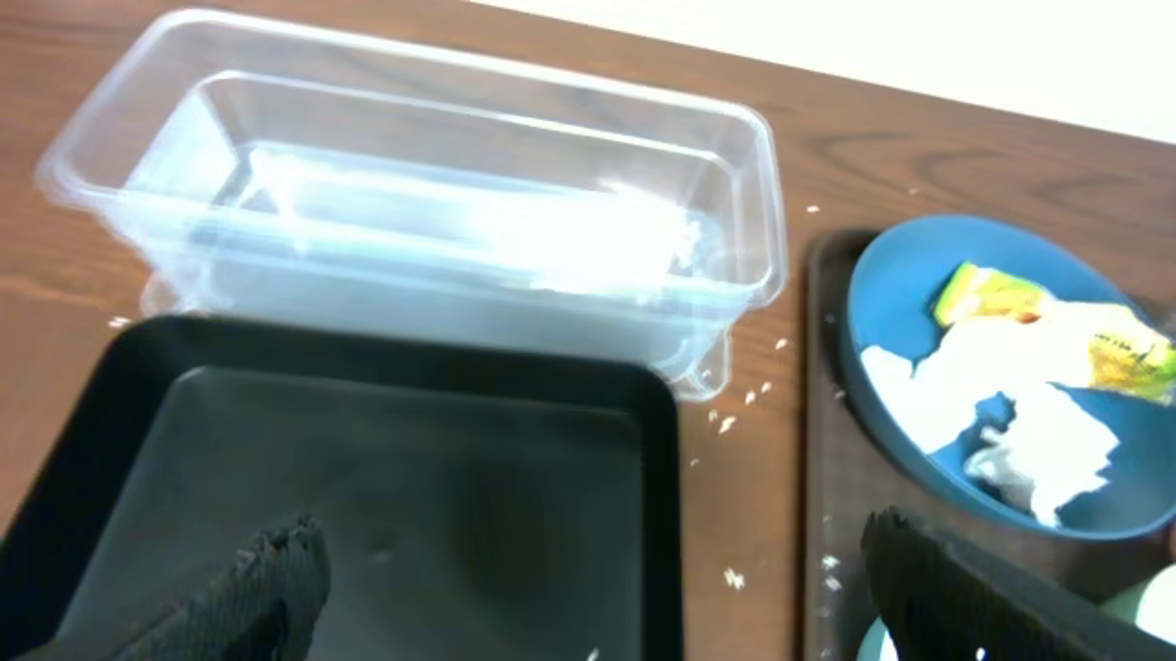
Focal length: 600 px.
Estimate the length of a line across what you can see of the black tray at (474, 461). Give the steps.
Real size ≈ 26.5 cm
Edge pixels: (34, 488), (677, 491)
Size in the image = √((677 − 34)² + (491 − 488)²) = 643 px
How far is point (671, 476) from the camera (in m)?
0.280
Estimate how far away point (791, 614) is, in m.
0.292
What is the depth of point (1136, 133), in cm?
55.1
